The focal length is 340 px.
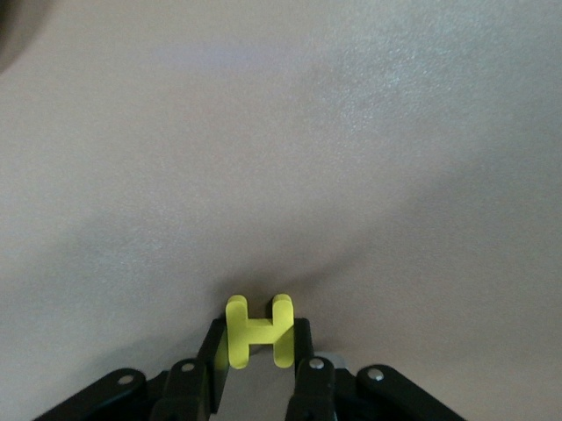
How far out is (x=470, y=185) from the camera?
0.482 feet

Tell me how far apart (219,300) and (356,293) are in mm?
64

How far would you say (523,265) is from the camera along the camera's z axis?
0.493 feet

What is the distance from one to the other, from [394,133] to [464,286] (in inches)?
2.99

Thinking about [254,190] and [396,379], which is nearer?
[396,379]

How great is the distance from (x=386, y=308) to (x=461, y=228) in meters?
0.05

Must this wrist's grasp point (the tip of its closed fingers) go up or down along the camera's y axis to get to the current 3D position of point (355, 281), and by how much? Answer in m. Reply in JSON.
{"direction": "up", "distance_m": 0.028}

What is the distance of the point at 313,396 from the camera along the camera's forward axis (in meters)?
0.09

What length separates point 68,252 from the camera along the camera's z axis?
0.16 meters

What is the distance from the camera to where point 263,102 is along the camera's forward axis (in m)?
0.15

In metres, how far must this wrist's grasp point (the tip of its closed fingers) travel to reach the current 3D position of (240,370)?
0.02

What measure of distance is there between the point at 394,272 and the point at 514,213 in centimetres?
5.8

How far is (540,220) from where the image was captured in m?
0.15

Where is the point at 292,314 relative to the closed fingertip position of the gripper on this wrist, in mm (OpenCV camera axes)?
(15, -15, -16)

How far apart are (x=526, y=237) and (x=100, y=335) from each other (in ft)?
0.67

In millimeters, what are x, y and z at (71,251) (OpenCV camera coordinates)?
(-101, 19, 161)

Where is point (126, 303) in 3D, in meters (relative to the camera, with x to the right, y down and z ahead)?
(-0.076, 0.044, 0.163)

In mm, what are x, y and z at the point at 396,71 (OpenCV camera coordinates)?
(48, -60, 143)

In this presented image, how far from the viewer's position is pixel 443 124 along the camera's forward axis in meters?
0.14

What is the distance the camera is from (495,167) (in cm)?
14.6

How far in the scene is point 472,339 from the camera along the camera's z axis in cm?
15.6

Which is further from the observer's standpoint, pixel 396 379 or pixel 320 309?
pixel 320 309

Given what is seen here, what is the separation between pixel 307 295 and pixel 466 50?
4.95 inches

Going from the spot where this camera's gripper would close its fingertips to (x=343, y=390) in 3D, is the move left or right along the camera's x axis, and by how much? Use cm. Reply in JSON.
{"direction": "right", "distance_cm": 3.0}
